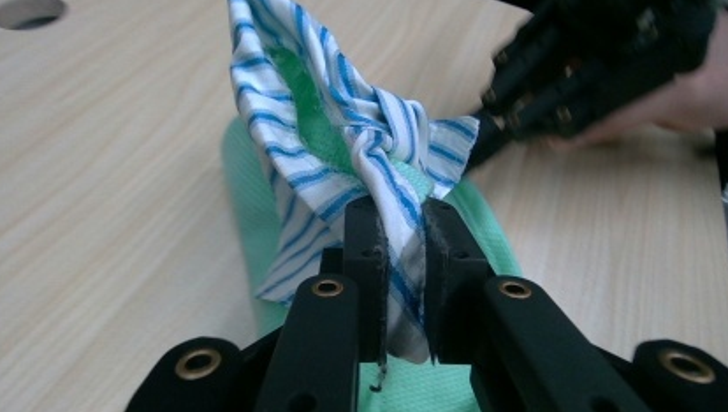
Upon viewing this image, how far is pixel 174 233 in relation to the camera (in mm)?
202

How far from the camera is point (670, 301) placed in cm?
21.2

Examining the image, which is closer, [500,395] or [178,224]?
[500,395]

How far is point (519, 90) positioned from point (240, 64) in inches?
5.66

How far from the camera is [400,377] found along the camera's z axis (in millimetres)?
174

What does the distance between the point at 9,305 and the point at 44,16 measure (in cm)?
24.1

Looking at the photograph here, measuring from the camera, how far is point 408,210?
0.097 m

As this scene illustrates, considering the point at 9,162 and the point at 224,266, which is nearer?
the point at 224,266

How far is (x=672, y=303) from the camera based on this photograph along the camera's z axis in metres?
0.211

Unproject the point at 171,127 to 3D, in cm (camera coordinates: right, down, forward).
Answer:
(-12.3, -5.0, 24.2)

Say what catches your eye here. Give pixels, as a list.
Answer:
- striped cloth (343,141)

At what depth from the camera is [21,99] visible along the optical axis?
0.242 m

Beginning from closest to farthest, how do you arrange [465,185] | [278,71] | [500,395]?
[500,395] → [278,71] → [465,185]

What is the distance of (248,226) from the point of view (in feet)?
0.681

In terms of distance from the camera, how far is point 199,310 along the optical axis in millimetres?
181

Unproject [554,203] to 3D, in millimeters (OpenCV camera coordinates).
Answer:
(121, -2, 242)

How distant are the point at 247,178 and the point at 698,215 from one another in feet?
0.955

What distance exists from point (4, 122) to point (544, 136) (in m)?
0.311
